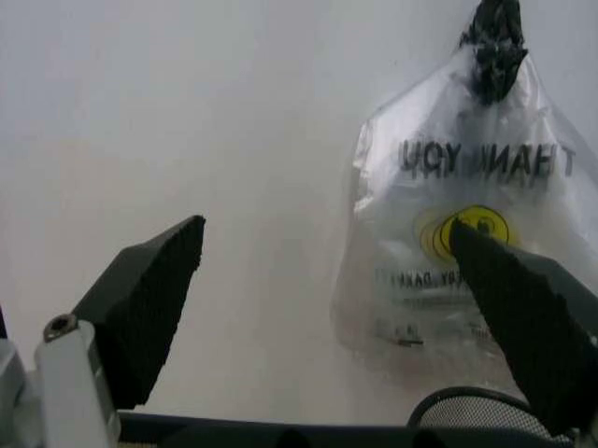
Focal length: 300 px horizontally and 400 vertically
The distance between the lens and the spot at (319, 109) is 457mm.
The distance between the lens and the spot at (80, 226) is 506mm.
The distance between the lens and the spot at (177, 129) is 469mm.
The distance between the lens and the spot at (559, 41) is 430mm.
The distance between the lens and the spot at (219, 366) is 549mm.
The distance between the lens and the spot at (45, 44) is 446mm.
